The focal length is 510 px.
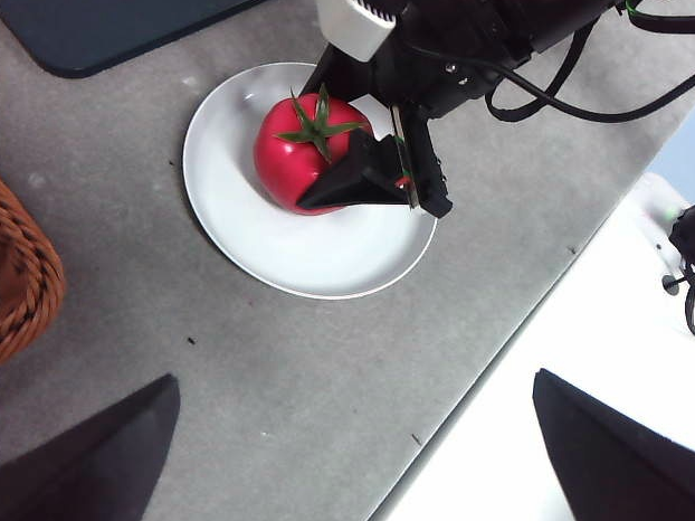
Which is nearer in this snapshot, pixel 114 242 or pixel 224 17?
pixel 114 242

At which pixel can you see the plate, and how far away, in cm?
[306,257], 35.2 cm

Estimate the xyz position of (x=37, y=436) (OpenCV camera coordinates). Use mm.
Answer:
(-163, 93, 271)

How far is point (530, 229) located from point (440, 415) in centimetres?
18.0

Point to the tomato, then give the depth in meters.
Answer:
[288,162], 0.308 meters

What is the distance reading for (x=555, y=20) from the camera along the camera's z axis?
234mm

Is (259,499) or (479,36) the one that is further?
(259,499)

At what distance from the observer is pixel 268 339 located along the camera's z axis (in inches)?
12.89

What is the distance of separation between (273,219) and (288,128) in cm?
7.0

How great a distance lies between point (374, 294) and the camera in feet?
1.188

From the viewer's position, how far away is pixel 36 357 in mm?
283

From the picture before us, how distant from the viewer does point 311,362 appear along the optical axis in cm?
33.1

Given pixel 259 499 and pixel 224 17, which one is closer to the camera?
pixel 259 499

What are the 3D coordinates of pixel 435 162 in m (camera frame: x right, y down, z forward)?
(0.051, -0.057, 0.292)

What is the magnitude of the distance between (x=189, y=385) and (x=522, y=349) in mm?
242

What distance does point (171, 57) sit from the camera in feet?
1.230

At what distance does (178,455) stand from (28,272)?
0.127 m

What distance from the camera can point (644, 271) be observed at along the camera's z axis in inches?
17.82

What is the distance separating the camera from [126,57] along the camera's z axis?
361 mm
